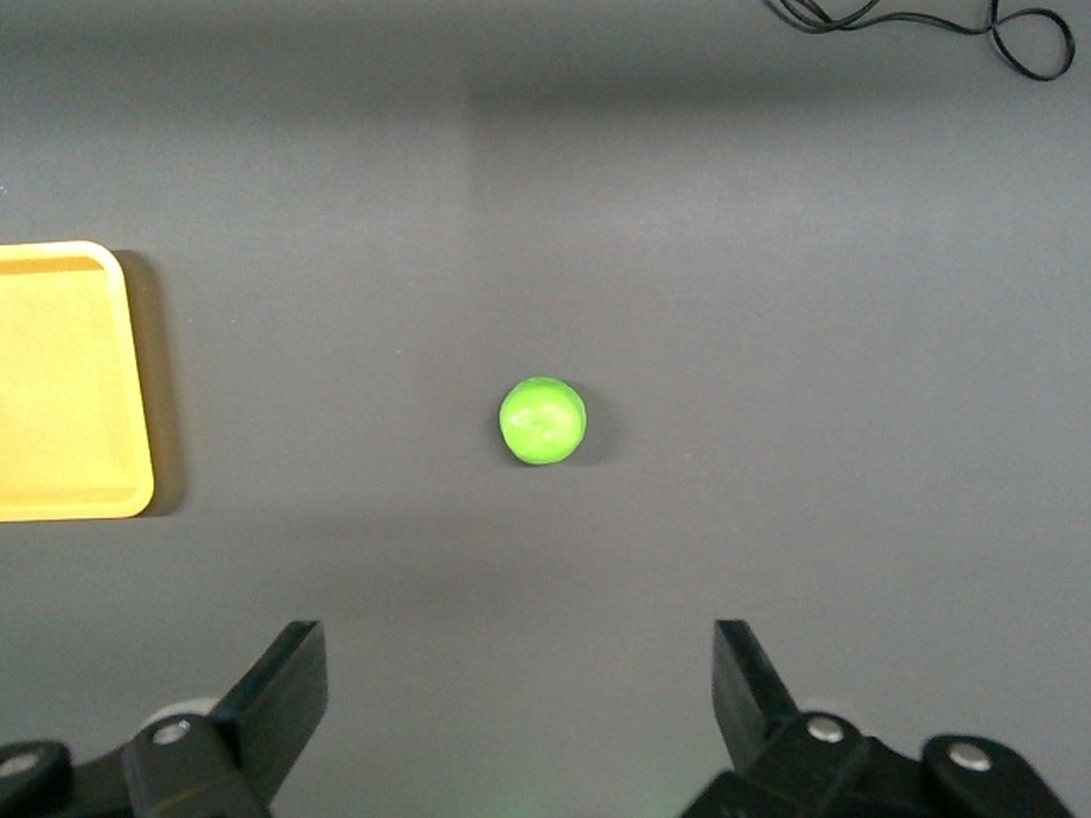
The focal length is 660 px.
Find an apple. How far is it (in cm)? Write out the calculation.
Pixel: (541, 420)
Endpoints: (511, 390), (574, 452)
Apparent span = √((574 - 511)² + (452 - 390)²) = 88 px
True span ≈ 7.8 cm
Depth = focal length × true span / apparent span = 660 × 7.8 / 88 = 58.5 cm
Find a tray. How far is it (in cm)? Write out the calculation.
Pixel: (120, 394)
Endpoints: (77, 241), (77, 518)
Apparent span = 518 - 241 = 277 px
True span ≈ 27.0 cm
Depth = focal length × true span / apparent span = 660 × 27.0 / 277 = 64.3 cm
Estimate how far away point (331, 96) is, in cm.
60.1
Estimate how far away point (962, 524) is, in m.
0.628
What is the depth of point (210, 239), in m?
0.626
